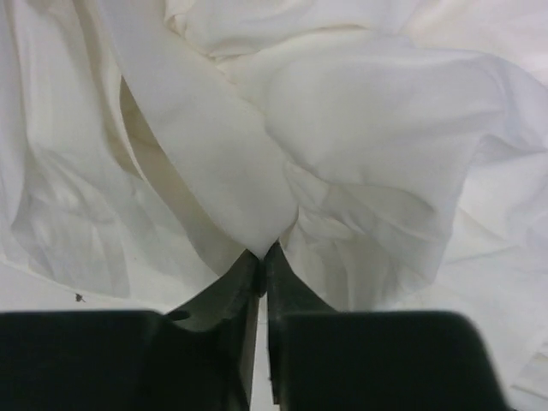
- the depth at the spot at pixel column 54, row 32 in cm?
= 14.1
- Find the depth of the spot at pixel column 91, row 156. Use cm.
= 15.6
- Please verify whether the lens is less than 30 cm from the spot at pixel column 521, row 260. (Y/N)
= Y
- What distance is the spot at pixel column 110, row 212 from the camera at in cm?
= 16.8
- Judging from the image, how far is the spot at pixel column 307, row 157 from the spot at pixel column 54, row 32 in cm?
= 12.0
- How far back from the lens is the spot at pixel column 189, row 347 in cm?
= 4.4
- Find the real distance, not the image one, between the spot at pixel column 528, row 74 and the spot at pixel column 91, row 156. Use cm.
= 19.8
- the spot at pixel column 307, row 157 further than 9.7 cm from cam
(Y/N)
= Y
